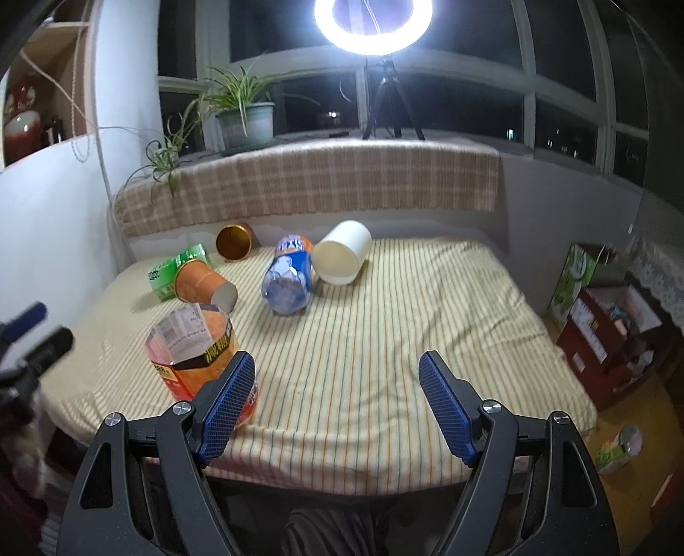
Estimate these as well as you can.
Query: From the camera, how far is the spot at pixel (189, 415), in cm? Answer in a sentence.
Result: The distance between the lens and the spot at pixel (189, 415) is 6.6 centimetres.
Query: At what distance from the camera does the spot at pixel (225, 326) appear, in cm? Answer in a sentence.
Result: The spot at pixel (225, 326) has a depth from the camera of 19.0 centimetres.
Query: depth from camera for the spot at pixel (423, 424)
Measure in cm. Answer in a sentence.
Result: The spot at pixel (423, 424) has a depth from the camera of 19.9 centimetres.
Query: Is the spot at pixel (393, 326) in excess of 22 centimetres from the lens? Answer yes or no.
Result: yes
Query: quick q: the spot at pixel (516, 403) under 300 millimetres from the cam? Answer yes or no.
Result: yes
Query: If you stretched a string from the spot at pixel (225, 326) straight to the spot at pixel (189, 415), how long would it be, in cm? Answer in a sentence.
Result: The estimated distance from the spot at pixel (189, 415) to the spot at pixel (225, 326) is 13.1 centimetres.
